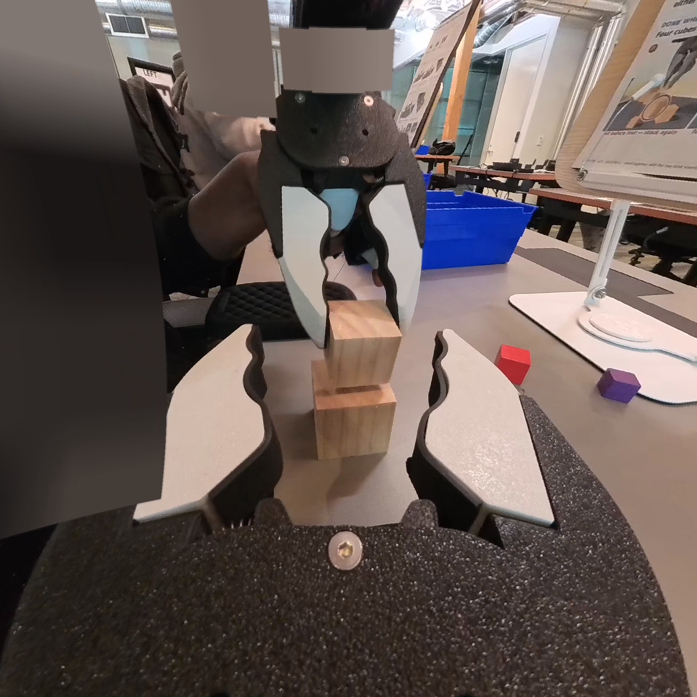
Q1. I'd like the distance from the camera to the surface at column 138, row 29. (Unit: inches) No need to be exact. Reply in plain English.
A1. The camera's distance to the surface at column 138, row 29 comes out to 177 inches.

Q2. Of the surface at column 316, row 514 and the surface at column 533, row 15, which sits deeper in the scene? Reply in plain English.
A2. Between the surface at column 533, row 15 and the surface at column 316, row 514, the one that lies farther from the camera is the surface at column 533, row 15.

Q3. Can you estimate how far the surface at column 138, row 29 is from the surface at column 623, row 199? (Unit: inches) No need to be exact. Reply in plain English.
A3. The distance of the surface at column 623, row 199 from the surface at column 138, row 29 is about 285 inches.

